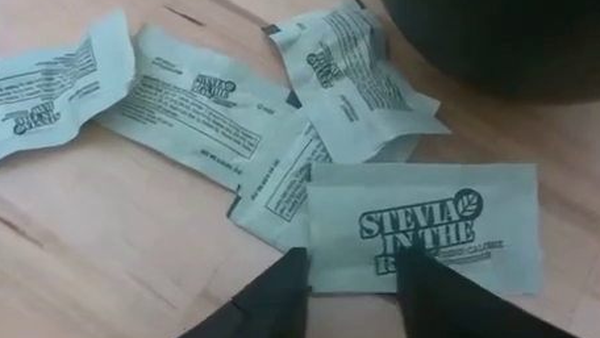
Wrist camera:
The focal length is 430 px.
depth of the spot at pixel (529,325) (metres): 0.064
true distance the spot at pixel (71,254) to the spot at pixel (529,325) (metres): 0.106
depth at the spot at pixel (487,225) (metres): 0.114
